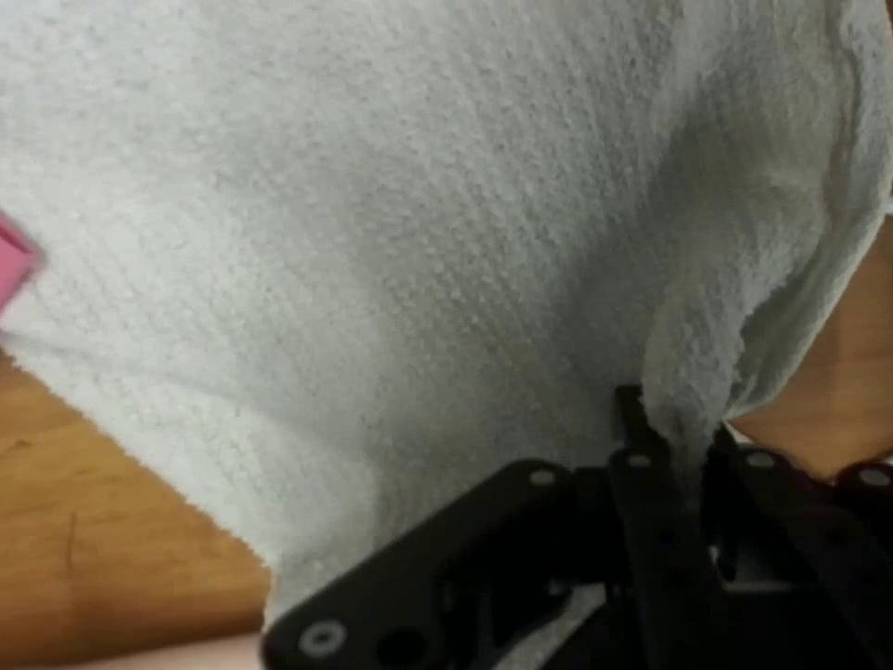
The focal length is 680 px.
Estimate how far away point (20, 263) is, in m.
0.166
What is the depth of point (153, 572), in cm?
20.3
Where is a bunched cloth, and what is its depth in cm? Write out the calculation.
Pixel: (357, 232)
Opposite edges: (5, 310), (832, 310)
Apparent size = 832 - 5 = 827 px
Actual size ≈ 20.7 cm
Depth = focal length · actual size / apparent size = 680 · 20.7 / 827 = 17.0 cm
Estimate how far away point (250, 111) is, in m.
0.164
